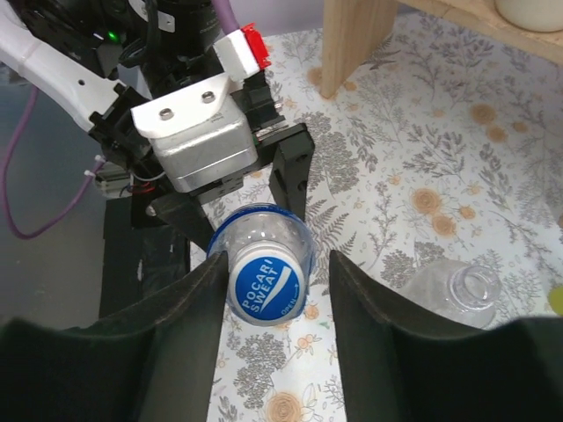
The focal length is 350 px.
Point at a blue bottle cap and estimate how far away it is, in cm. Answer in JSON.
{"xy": [266, 280], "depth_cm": 13.5}
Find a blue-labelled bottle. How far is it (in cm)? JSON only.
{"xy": [268, 243], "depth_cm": 14.2}
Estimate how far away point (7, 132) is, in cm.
60.2
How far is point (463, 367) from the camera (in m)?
0.045
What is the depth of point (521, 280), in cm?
42.6
